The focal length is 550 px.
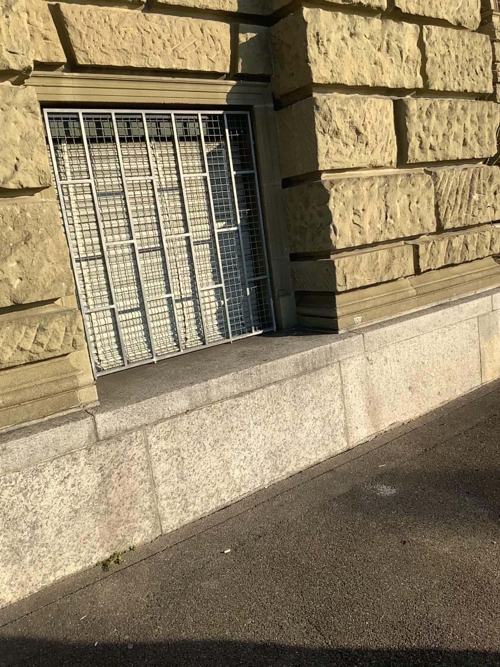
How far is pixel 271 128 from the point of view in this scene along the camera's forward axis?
3795mm

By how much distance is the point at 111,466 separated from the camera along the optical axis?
266 cm

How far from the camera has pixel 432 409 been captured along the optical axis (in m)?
4.04

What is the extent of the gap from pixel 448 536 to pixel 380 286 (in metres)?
1.85

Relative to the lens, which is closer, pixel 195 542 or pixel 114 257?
pixel 195 542

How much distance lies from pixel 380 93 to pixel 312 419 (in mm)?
2256

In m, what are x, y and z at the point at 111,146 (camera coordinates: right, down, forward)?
(-0.82, -1.09, 3.33)

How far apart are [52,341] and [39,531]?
2.80 ft

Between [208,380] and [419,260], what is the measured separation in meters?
2.05

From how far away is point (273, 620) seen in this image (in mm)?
2154

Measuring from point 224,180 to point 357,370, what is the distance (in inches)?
61.8

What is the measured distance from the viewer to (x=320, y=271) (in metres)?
3.79

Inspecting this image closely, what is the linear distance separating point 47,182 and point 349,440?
2.37 metres

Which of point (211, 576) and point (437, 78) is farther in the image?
point (437, 78)

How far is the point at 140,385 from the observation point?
9.66 ft

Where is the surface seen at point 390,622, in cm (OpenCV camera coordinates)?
(53, 110, 206)

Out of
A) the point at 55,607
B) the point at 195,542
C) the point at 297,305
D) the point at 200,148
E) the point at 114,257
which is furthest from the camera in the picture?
the point at 297,305

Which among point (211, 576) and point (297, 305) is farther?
point (297, 305)

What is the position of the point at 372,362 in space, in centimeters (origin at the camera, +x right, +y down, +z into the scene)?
(83, 24, 370)

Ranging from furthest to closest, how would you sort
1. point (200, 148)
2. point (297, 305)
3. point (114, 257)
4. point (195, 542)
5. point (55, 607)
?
1. point (297, 305)
2. point (200, 148)
3. point (114, 257)
4. point (195, 542)
5. point (55, 607)

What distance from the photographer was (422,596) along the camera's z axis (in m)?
2.17

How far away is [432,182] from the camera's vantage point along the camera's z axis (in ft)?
13.5

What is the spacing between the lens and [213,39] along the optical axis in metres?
3.36
